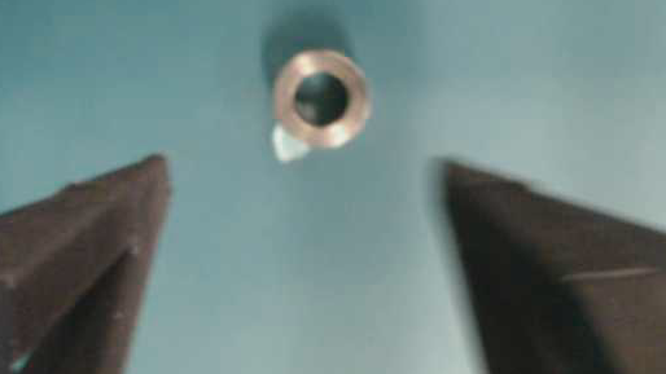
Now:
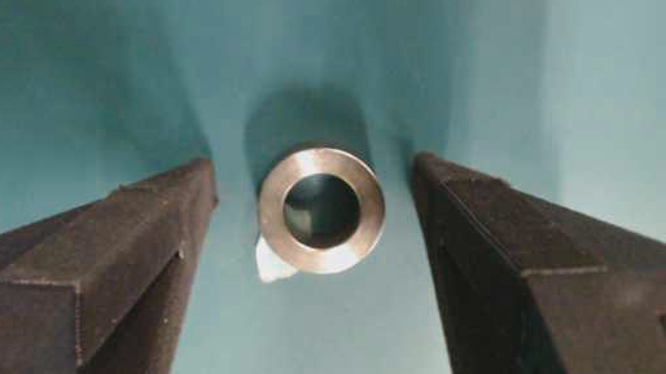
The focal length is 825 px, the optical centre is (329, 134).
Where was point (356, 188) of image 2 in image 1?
[346, 82]
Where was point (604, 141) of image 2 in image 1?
[533, 36]
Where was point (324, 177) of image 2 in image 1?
[321, 74]
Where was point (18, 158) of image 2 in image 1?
[93, 75]
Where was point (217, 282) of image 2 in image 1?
[246, 162]
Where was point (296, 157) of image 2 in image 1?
[299, 60]
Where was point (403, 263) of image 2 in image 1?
[386, 139]
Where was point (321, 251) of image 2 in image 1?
[322, 128]
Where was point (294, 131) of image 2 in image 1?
[295, 39]
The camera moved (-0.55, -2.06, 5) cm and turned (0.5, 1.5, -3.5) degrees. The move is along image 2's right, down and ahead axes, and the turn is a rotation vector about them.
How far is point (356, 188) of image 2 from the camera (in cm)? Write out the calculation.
Same point in image 1: (346, 82)
Lens distortion: small
Corrected for the turn = (346, 82) rotated by (-0.5, -1.5, 3.5) degrees = (327, 90)
Shift in y = 90 - 188 = -98 px
Pixels from centre = 90 - 134 = -44 px
Depth = (focal length * move down - pixels from centre * move ahead) / shift = (825 * (-2.06) - (-44) * 5) / (-98) = (-1699.5 - (-220)) / (-98) = -1479.5 / (-98) = 15.1 cm
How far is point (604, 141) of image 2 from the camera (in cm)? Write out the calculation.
Same point in image 1: (533, 36)
Lens distortion: small
Corrected for the turn = (533, 36) rotated by (-0.5, -1.5, 3.5) degrees = (515, 56)
Shift in x = 515 - 604 = -89 px
Pixels from centre = 515 - 329 = 186 px
Depth = (focal length * move right - pixels from centre * move ahead) / shift = (825 * (-0.55) - 186 * 5) / (-89) = (-453.75 - 930) / (-89) = -1383.75 / (-89) = 15.5 cm
